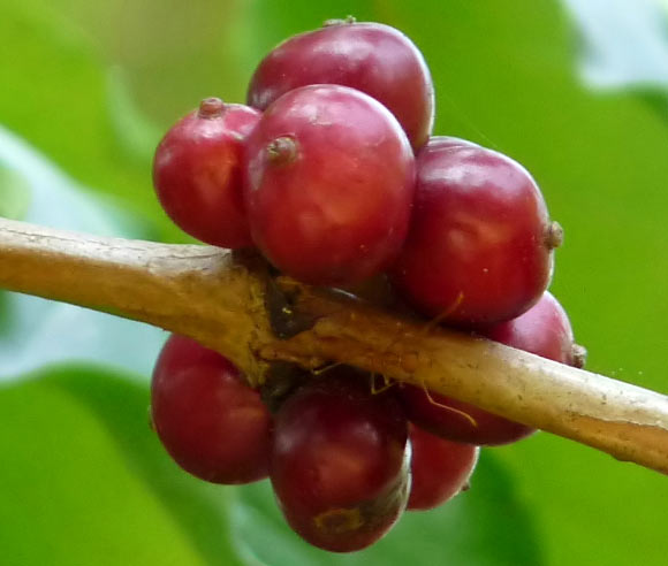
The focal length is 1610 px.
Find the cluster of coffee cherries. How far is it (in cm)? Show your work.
Position in the image: (372, 244)
Edges: (349, 18), (349, 548)
Size in pixels = 548 - 18 = 530 px
Actual size ≈ 3.9 cm
Distance from the camera = focal length × actual size / size in pixels = 1610 × 3.9 / 530 = 11.8 cm
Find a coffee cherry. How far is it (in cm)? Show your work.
Position in the image: (329, 184)
Edges: (323, 85), (334, 283)
Size in pixels = √((334 - 323)² + (283 - 85)²) = 198 px
Actual size ≈ 1.4 cm
Distance from the camera = focal length × actual size / size in pixels = 1610 × 1.4 / 198 = 11.4 cm
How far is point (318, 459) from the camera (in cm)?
12.2
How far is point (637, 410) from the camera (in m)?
0.112
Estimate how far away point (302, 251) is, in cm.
11.0
